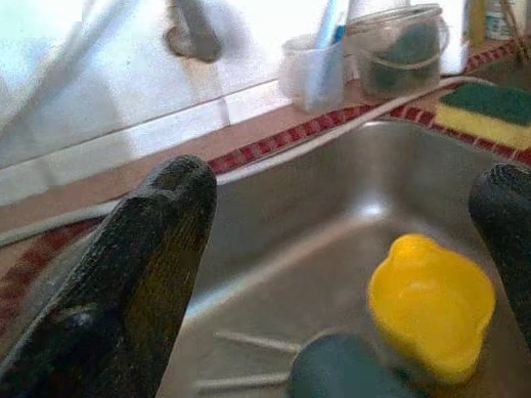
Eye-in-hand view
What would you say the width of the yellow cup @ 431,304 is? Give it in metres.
0.107 m
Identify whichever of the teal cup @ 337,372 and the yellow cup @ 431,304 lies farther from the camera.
the yellow cup
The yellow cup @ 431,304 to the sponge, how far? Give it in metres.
0.185 m
